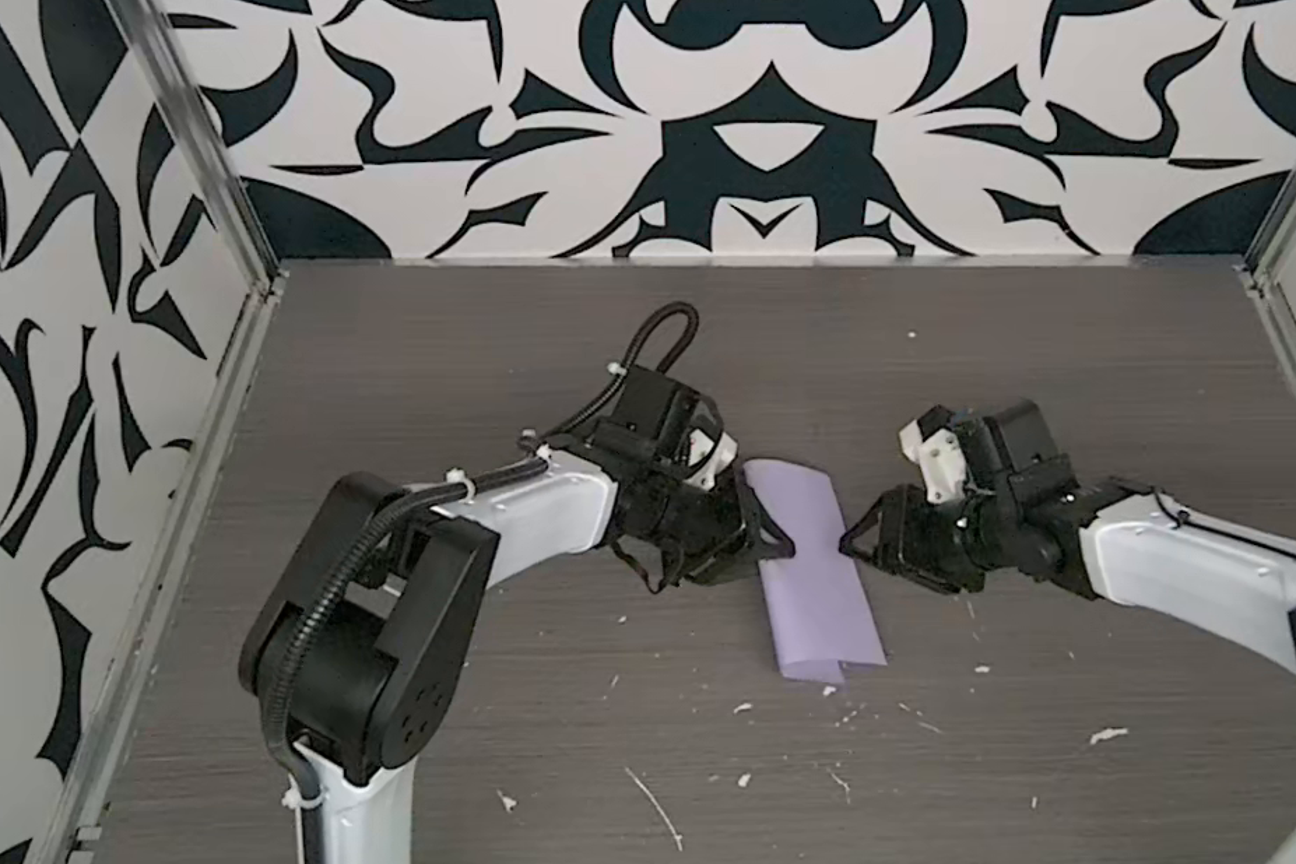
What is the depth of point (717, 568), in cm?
87.9
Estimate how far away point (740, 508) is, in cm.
85.2
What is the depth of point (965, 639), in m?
0.950
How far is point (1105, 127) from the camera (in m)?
1.157
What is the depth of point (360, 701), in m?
0.504
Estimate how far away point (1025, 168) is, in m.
1.194
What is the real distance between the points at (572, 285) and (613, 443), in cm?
50.0
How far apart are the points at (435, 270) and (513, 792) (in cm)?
64.5
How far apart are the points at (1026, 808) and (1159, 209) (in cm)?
71.6
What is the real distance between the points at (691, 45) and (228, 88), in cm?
48.4
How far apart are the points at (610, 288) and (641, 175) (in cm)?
15.7
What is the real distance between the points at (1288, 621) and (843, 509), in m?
0.523
